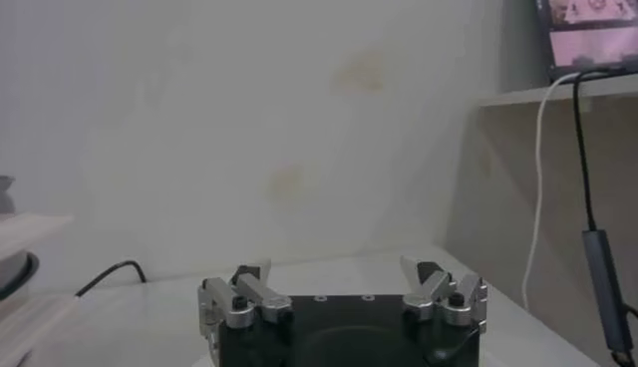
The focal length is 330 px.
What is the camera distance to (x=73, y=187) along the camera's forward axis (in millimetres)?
520

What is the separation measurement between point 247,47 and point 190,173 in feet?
0.73

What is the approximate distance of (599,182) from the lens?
2.064 feet

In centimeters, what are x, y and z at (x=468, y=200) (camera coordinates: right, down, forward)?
(27.4, 2.1, 61.3)

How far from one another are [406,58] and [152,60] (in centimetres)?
41.1

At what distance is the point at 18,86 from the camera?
0.49 metres

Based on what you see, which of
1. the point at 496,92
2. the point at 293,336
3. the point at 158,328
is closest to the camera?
the point at 293,336

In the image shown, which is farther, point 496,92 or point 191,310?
point 496,92

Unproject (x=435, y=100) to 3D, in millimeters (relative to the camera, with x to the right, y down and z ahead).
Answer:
(199, -157, 575)

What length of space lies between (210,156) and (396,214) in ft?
1.11

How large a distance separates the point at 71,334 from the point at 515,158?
2.484 feet

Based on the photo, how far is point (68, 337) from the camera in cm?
42.0

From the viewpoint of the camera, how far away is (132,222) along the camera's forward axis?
54.2 cm

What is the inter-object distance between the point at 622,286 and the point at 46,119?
110.1cm

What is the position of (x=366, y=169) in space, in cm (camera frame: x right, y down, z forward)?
(7.8, -3.6, 57.9)

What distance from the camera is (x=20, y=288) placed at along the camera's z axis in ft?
0.75

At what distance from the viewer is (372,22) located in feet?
1.77

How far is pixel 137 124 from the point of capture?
0.52 meters

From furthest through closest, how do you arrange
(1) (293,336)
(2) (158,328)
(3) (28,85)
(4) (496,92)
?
(4) (496,92) → (3) (28,85) → (2) (158,328) → (1) (293,336)

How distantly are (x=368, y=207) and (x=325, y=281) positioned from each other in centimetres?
15.7

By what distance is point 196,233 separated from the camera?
559 mm

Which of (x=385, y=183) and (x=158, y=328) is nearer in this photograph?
(x=158, y=328)

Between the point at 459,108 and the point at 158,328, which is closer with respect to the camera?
the point at 158,328
